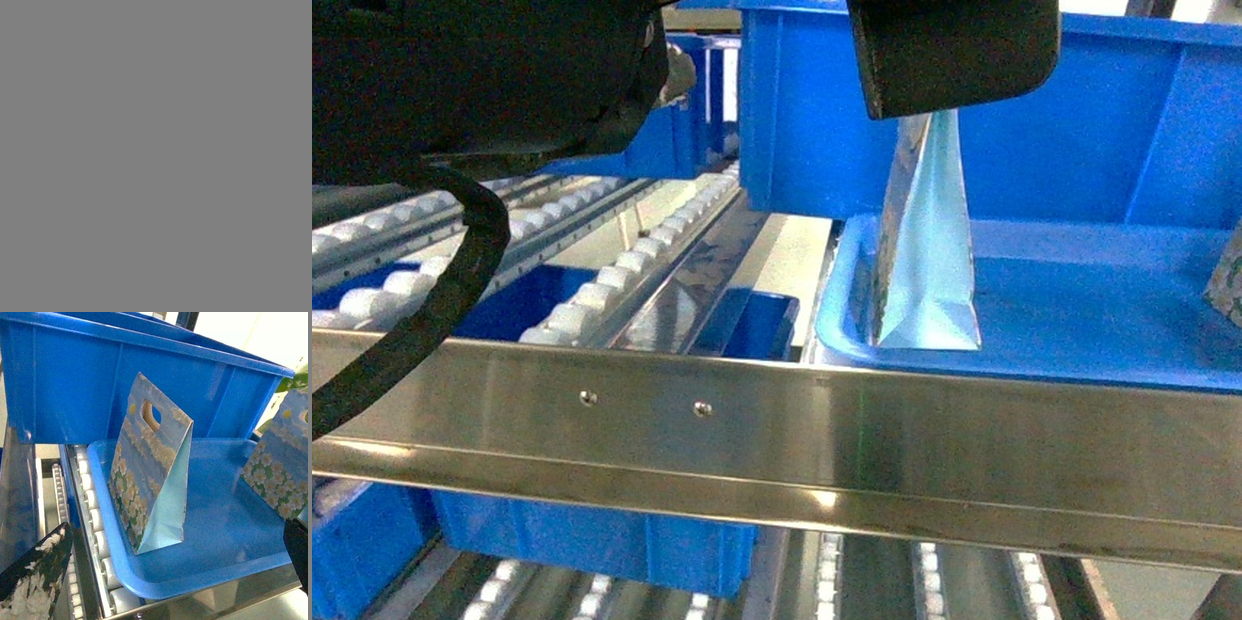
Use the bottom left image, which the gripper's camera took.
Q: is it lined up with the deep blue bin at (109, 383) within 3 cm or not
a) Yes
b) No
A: b) No
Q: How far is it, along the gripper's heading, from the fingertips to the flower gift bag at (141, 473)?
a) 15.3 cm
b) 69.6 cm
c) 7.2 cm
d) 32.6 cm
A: a) 15.3 cm
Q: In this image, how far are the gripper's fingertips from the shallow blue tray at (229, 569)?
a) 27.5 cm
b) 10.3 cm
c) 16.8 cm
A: c) 16.8 cm
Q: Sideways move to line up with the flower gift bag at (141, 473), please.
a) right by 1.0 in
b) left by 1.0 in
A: b) left by 1.0 in
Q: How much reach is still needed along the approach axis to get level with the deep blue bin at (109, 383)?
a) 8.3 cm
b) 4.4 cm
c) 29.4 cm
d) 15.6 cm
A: c) 29.4 cm
